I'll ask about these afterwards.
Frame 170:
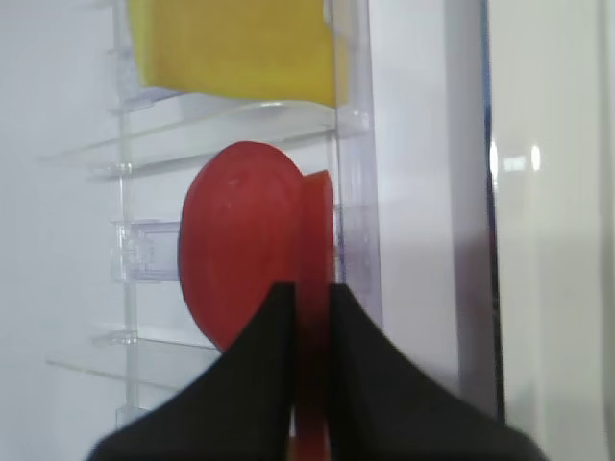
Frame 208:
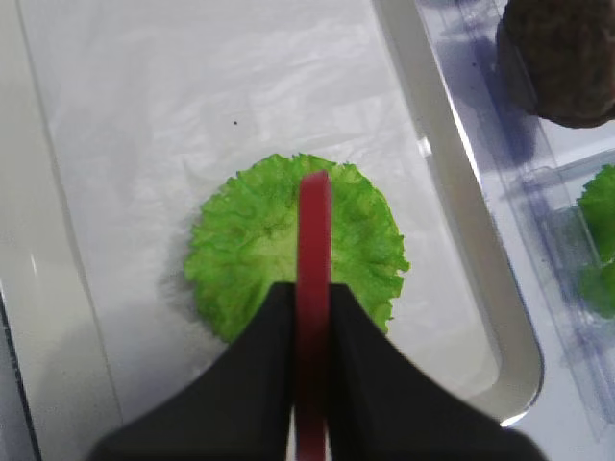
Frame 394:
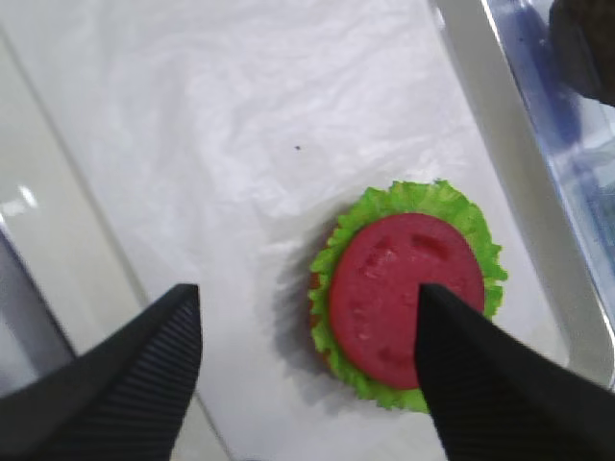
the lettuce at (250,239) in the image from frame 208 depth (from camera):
24.3 cm
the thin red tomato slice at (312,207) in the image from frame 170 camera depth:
10.8 cm
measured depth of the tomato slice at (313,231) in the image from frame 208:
10.7 cm
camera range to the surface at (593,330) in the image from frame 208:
30.3 cm
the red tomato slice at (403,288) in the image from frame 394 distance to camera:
22.8 cm
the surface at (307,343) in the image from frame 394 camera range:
24.0 cm
